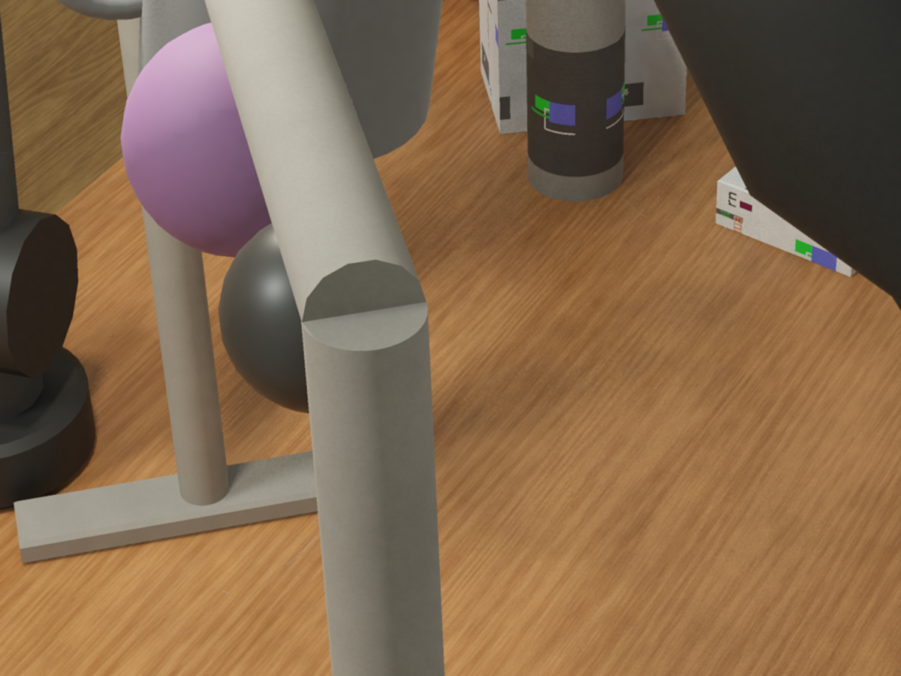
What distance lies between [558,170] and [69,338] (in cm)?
25.7

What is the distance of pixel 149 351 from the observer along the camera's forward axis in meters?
1.112

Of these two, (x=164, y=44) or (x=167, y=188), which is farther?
(x=164, y=44)

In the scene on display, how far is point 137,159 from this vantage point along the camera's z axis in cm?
55.5

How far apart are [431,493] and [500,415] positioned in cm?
65.4

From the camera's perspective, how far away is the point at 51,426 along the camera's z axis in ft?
3.335

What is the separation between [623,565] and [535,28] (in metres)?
0.295

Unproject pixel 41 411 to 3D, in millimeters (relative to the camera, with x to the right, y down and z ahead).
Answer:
(-175, 32, 1023)

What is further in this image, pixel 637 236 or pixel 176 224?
pixel 637 236

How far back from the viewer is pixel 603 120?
117.3 centimetres

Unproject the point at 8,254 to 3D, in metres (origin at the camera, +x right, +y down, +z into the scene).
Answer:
(-0.179, -0.034, 0.965)

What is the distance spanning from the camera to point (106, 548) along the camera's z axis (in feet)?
3.294

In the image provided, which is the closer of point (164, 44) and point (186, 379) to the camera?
point (164, 44)

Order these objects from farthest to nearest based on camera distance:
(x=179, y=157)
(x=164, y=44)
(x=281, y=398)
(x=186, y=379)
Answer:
1. (x=186, y=379)
2. (x=164, y=44)
3. (x=179, y=157)
4. (x=281, y=398)

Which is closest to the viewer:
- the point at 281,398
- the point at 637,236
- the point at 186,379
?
the point at 281,398

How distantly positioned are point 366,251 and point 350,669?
8.6 centimetres

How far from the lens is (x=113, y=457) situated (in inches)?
41.39

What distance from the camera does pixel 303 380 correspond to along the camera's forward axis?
45.5 cm

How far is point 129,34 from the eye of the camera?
0.868m

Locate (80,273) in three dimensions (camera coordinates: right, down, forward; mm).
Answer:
(-180, -31, 1162)

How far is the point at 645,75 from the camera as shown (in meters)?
1.240

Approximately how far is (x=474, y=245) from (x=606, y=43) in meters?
0.118

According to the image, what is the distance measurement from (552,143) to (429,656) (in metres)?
0.766
